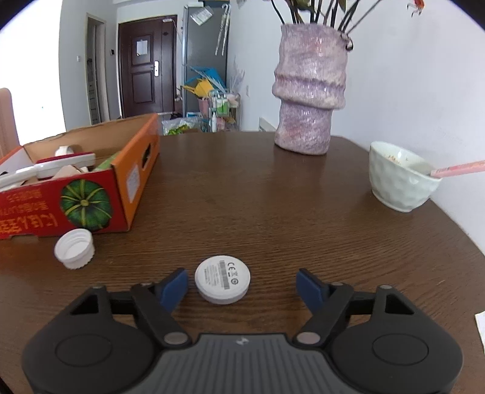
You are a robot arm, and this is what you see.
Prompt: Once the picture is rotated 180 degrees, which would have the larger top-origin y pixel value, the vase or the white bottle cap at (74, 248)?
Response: the vase

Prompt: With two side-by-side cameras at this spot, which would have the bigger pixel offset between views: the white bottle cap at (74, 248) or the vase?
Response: the white bottle cap

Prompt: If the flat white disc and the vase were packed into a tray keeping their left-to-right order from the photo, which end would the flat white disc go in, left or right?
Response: left

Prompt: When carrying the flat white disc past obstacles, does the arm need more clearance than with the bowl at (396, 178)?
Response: no

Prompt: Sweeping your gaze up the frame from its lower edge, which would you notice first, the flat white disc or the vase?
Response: the flat white disc

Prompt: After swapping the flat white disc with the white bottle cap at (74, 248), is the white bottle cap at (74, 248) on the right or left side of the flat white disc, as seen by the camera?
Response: right

